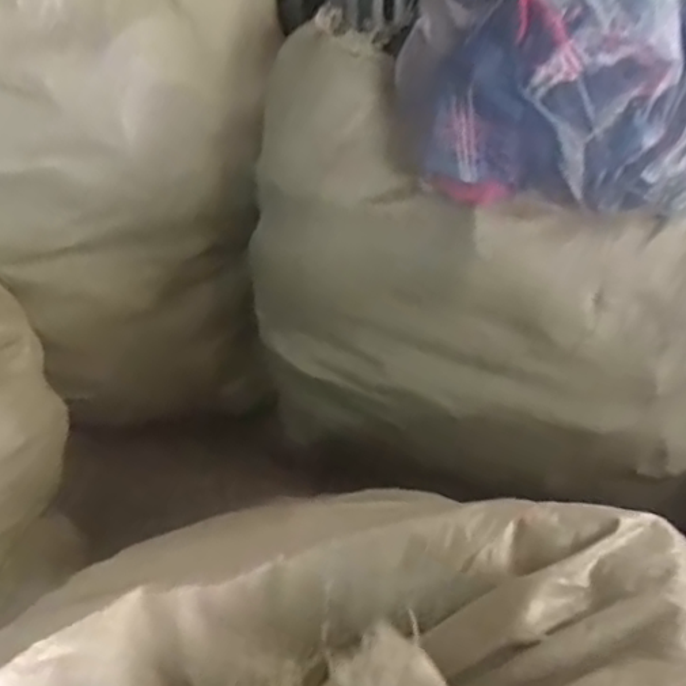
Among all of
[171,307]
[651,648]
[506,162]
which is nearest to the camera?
[651,648]

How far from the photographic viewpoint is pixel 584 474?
1143 millimetres

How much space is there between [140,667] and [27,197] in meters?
0.805

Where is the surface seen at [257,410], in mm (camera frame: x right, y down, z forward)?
(-151, 125, 1418)

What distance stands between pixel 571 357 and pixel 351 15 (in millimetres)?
705

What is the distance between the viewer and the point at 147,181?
1179 millimetres

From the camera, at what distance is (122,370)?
1374 mm

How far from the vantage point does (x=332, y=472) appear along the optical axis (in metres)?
1.262

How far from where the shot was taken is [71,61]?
110.6 centimetres

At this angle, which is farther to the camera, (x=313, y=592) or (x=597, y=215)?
(x=597, y=215)

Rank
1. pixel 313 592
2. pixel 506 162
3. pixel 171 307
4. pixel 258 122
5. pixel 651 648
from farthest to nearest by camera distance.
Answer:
pixel 171 307, pixel 258 122, pixel 506 162, pixel 313 592, pixel 651 648

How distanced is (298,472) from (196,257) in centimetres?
37.4

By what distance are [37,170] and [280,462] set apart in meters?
0.565

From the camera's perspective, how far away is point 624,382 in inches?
40.91

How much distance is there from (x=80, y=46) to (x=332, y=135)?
0.338 meters

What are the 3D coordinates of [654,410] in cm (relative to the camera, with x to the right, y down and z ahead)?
(40.9, 9.1, 103.4)

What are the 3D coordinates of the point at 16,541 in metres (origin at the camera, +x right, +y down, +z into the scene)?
(-0.453, 0.278, 1.090)

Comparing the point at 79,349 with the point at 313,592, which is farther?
the point at 79,349

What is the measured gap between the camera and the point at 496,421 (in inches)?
43.79

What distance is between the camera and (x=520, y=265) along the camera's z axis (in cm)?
100.6

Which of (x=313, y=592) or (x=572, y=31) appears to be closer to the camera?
(x=313, y=592)

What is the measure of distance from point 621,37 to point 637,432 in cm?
48.3

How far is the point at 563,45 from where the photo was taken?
0.885 meters
